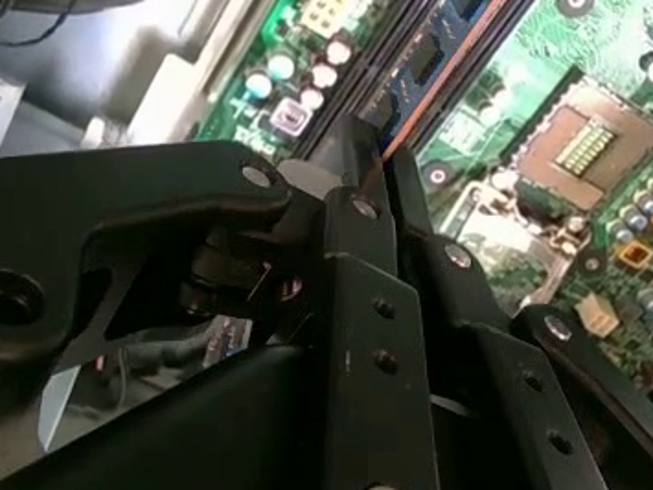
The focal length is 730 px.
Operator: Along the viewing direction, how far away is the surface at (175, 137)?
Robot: 0.259 m or so.
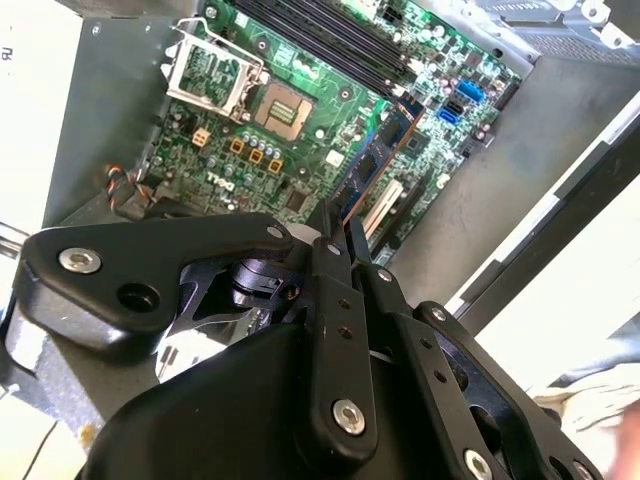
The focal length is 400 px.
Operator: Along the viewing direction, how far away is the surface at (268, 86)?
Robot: 0.318 m or so.
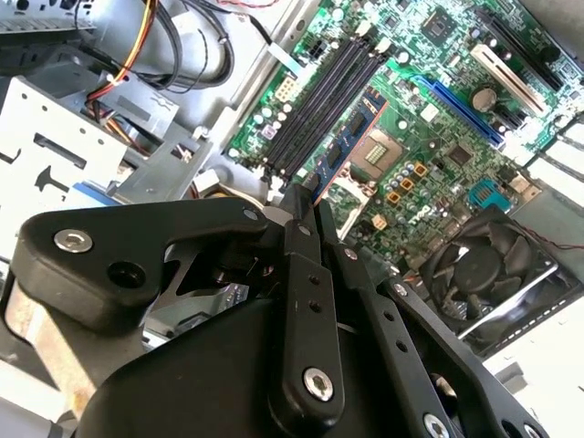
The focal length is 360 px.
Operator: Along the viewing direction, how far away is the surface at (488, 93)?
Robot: 0.312 m or so.
